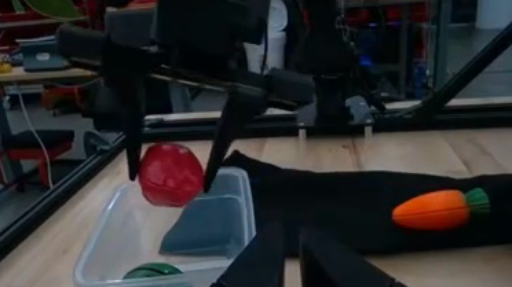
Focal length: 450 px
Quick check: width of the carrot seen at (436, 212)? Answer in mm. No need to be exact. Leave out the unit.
39
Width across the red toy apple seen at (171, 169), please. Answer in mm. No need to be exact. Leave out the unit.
46
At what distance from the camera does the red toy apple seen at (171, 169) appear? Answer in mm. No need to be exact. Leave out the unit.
319
